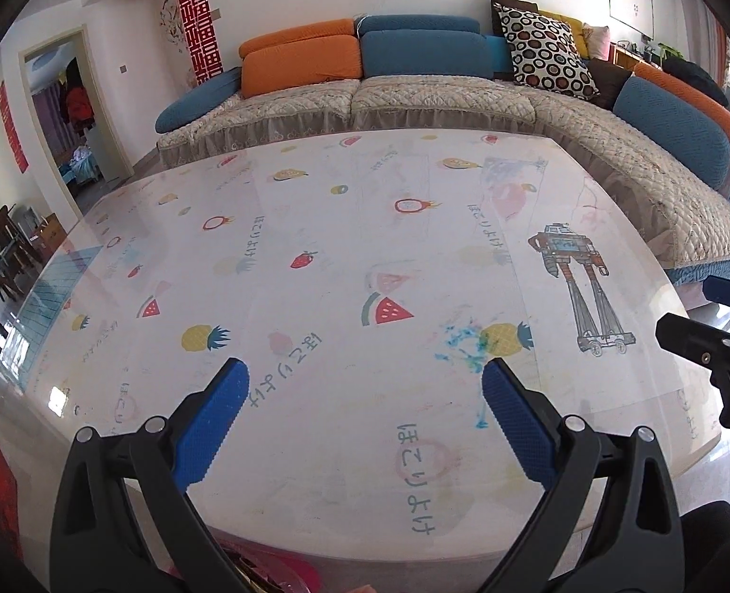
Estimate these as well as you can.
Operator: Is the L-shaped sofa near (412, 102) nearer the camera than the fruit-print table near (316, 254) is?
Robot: no
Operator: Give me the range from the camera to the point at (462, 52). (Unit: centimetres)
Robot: 114.3 centimeters
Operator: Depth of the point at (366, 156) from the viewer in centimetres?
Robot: 46.5 centimeters
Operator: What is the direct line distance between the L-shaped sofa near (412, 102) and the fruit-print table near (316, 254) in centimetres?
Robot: 94.3 centimeters
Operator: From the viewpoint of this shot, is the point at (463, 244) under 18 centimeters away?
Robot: no
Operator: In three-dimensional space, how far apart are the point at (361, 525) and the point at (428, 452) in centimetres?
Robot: 6.9 centimeters
